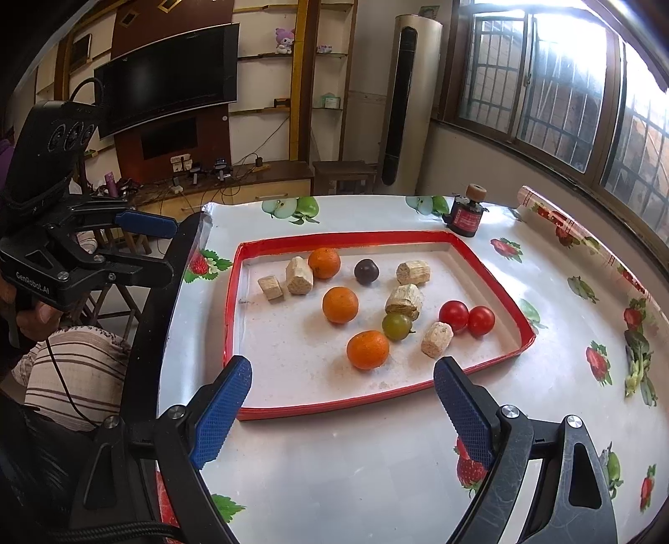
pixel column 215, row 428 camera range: 7cm
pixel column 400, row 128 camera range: 160cm
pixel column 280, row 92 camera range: 152cm
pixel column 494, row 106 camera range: 132cm
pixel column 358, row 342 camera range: 20cm
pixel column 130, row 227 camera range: 16cm
